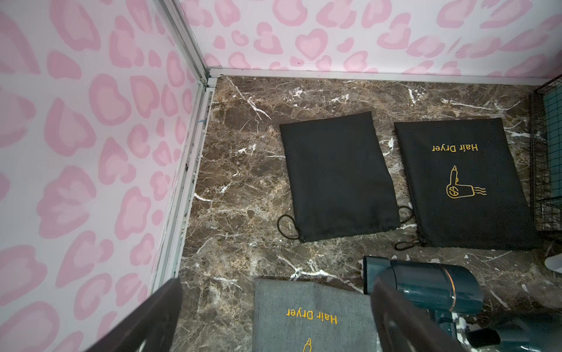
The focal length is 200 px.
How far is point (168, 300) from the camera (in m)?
0.080
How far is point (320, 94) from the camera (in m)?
0.480
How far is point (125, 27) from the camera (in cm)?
32.3
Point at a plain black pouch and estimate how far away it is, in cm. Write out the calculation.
Pixel: (342, 187)
Edge pixels: (331, 118), (349, 236)
Size in pixels = √((349 − 331)² + (236 − 118)²) = 119 px
True size ≈ 23.6 cm
Depth = focal length × true size / size in pixels = 200 × 23.6 / 119 = 39.7 cm
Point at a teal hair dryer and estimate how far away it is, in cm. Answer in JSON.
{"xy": [442, 287], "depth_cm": 29.5}
